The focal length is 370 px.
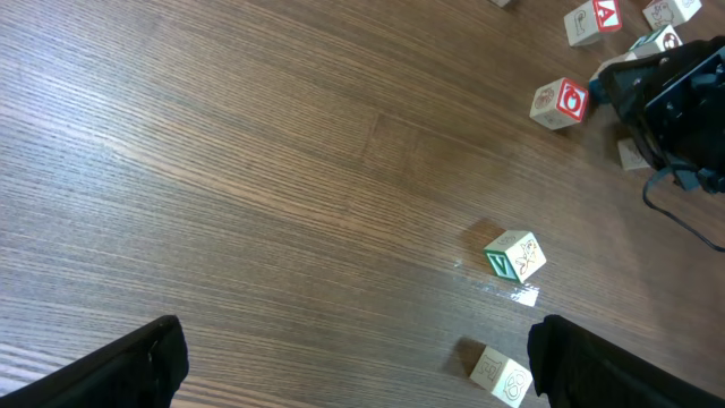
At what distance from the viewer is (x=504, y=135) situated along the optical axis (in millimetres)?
323

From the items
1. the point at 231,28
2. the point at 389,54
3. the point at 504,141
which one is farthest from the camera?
the point at 504,141

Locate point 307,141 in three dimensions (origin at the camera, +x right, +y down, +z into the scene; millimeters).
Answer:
(-40, -47, 271)

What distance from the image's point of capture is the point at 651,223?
37.3 centimetres

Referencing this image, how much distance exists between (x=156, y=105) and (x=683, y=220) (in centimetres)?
50.7

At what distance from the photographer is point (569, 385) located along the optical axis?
3.26 inches

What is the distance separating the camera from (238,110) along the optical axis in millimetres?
258

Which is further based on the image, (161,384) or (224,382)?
(224,382)

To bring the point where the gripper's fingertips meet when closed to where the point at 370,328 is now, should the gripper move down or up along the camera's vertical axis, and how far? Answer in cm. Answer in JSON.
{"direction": "down", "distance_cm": 5.9}

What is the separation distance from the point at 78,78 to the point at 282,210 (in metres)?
0.152

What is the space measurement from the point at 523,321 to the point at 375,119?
0.216 meters

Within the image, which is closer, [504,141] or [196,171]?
[196,171]

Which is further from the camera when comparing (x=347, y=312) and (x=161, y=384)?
(x=347, y=312)

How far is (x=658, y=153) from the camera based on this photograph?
27.4 centimetres

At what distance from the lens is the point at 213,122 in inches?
9.94

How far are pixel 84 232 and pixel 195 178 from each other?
0.073 metres

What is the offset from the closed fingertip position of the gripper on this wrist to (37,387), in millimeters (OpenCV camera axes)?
(-53, -4, -35)

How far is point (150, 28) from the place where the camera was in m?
0.243

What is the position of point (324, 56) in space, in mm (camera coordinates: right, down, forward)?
(-29, -113, 278)

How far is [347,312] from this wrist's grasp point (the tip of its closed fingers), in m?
0.185

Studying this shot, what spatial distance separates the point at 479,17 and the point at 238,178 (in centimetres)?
24.9

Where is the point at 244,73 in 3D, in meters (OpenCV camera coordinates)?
(-0.084, -0.094, 0.260)

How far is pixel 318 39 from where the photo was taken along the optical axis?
0.910 feet

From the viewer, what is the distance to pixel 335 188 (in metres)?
0.276

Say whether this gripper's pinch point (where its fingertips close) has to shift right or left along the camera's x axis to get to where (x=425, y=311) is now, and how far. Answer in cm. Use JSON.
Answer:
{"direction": "right", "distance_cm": 5.1}

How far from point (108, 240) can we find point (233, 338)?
10.2 cm

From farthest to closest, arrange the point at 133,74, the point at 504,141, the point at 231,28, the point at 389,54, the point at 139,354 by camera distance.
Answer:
1. the point at 504,141
2. the point at 389,54
3. the point at 231,28
4. the point at 133,74
5. the point at 139,354
